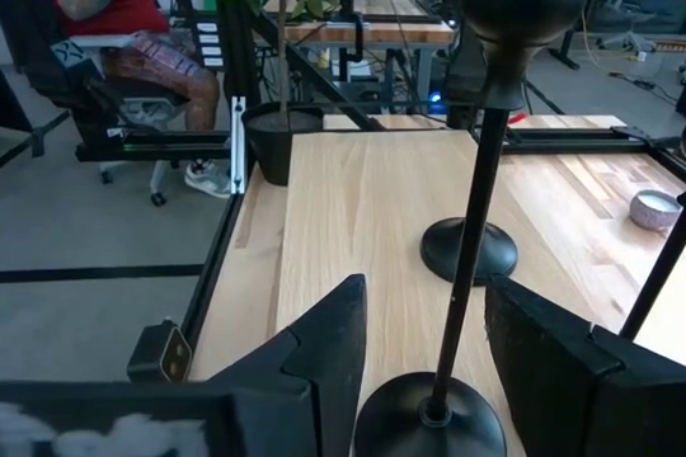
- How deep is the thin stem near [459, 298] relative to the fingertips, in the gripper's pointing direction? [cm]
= 1.3
